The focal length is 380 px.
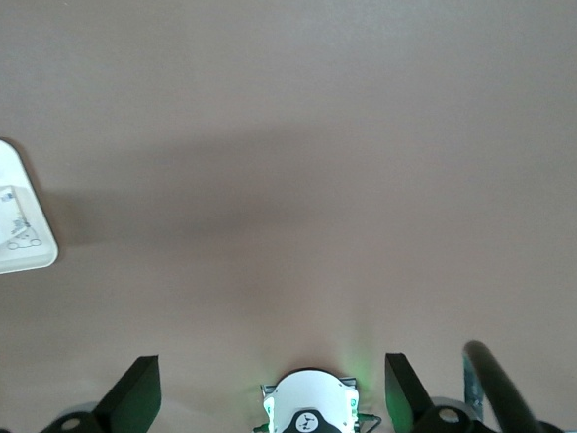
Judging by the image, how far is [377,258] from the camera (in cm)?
63.9

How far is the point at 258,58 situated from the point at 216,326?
0.463 meters

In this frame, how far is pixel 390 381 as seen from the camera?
0.141 metres

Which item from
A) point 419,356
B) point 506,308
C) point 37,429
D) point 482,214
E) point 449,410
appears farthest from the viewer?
point 37,429

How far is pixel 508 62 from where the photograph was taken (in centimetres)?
52.1

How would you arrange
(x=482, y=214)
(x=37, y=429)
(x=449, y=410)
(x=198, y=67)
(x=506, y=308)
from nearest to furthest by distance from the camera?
(x=449, y=410)
(x=198, y=67)
(x=482, y=214)
(x=506, y=308)
(x=37, y=429)

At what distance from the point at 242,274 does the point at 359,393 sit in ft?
1.140

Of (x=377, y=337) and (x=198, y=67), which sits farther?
(x=377, y=337)

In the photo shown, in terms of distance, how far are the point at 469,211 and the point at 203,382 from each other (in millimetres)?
589

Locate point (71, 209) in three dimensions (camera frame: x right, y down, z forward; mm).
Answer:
(-353, -12, 628)

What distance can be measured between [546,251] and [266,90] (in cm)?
52.6

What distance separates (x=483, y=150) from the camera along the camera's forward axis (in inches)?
22.30

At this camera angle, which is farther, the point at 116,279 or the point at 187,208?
the point at 116,279

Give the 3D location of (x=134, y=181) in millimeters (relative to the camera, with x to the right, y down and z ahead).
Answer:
(-242, -55, 607)

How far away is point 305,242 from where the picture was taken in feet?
2.079

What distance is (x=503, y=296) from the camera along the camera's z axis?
25.81 inches

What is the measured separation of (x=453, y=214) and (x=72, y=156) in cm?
60.5

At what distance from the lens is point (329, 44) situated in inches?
20.61

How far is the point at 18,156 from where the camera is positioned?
594mm

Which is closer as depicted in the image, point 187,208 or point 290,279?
point 187,208

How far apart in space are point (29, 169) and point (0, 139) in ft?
0.184

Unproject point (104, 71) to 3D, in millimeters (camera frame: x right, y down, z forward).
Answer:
(-262, -206, 549)

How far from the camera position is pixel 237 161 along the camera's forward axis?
0.589 metres
